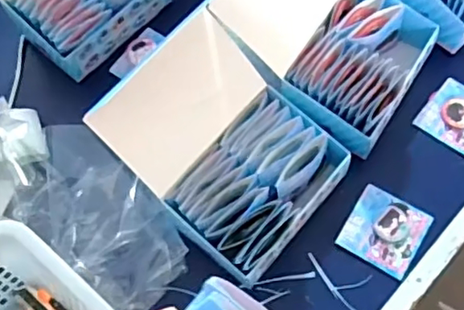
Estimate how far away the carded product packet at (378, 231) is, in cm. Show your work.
Endpoints: (350, 212), (418, 249)
True span ≈ 7.1 cm
Span in the image = √((418 − 350)² + (249 − 212)²) = 77 px
Focal length ≈ 580 px
Depth = focal length × true span / span in the image = 580 × 7.1 / 77 = 53.5 cm
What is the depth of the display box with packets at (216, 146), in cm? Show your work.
Endpoints: (135, 69), (298, 231)
True span ≈ 20.3 cm
Span in the image = √((298 − 135)² + (231 − 69)²) = 230 px
Depth = focal length × true span / span in the image = 580 × 20.3 / 230 = 51.2 cm
